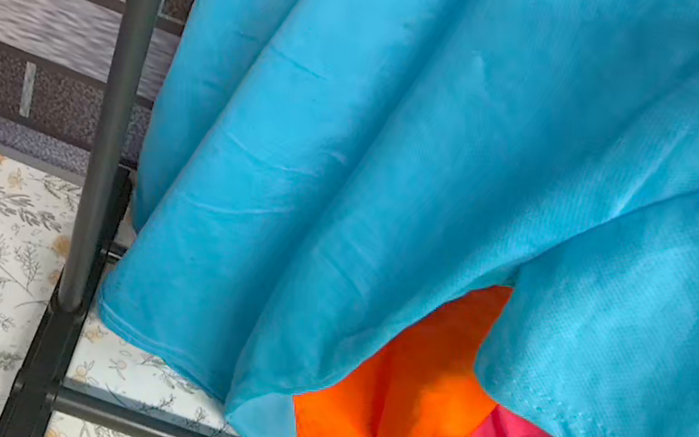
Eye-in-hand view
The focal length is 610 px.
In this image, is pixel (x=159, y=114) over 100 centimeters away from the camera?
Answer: Nope
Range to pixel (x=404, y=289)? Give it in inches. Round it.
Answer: 15 inches
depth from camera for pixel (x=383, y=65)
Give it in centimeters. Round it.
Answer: 38 centimeters
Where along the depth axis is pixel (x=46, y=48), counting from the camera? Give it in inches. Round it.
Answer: 23 inches
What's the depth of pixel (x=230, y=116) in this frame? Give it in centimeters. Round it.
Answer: 39 centimeters
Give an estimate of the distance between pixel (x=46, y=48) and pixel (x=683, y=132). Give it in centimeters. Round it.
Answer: 56 centimeters
